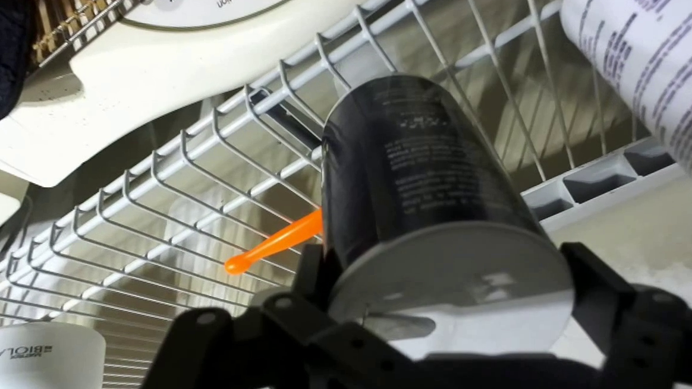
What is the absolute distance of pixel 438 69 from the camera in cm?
25.0

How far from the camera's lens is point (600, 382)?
75 millimetres

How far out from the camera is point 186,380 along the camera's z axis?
0.086 metres

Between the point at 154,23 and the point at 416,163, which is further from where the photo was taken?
the point at 154,23

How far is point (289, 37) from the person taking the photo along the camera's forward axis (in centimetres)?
38.9

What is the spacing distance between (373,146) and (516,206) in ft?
0.187

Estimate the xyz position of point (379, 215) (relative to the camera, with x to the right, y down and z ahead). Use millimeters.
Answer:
(10, 7, 135)

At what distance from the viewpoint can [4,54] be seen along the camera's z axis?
40.5cm

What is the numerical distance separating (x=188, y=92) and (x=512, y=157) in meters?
0.321

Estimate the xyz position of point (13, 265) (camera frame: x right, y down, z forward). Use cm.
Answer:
(-24.2, 5.2, 32.5)

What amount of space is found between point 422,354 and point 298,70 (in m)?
0.165

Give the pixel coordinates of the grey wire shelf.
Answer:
(174, 237)

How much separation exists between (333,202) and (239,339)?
0.219ft

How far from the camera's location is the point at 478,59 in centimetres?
24.9

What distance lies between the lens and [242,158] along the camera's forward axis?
10.74 inches

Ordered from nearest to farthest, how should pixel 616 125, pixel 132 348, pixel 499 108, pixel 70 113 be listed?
pixel 499 108 → pixel 616 125 → pixel 132 348 → pixel 70 113

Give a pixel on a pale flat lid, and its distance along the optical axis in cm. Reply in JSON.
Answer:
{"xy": [485, 293], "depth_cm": 13.4}

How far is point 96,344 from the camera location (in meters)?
0.392

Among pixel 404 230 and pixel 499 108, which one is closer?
pixel 404 230
